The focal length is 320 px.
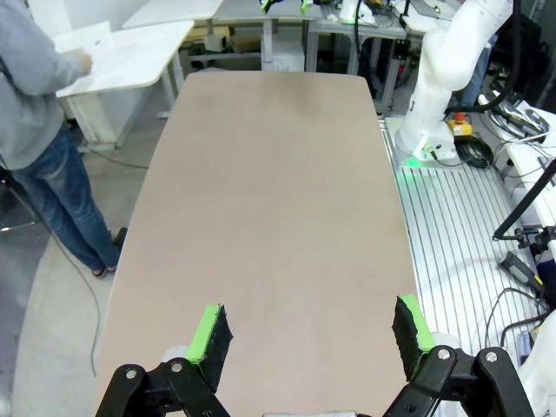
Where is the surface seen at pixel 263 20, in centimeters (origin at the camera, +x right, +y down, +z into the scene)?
(-9.1, -114.8, 162.4)

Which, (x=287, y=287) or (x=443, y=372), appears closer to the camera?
(x=443, y=372)

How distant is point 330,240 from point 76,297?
5.027 feet

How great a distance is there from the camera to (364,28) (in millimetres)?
1686

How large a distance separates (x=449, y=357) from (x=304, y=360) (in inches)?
18.02

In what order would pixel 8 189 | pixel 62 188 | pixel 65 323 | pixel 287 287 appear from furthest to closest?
1. pixel 8 189
2. pixel 65 323
3. pixel 62 188
4. pixel 287 287

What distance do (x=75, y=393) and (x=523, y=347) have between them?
1.828m

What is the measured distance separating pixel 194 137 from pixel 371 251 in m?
0.530

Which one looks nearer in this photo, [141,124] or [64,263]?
[64,263]

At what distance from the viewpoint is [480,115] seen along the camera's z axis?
1.028 m

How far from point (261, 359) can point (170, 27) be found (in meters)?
1.507

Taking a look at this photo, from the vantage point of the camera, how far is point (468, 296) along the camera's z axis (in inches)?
27.31

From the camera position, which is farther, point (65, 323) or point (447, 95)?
point (65, 323)

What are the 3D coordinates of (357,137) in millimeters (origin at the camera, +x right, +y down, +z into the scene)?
(210, -204, 808)

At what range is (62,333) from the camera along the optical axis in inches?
52.20

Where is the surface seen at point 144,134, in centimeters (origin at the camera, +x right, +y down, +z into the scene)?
(-104.5, -62.3, 225.0)

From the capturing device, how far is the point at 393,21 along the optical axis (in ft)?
5.799

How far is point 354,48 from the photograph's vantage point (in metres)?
1.817

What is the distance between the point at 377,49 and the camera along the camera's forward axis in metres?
2.105

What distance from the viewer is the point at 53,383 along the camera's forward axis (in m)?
1.160

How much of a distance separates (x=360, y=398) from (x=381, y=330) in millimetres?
130

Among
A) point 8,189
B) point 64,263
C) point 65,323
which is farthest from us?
point 8,189

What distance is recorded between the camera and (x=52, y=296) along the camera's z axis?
1441 mm
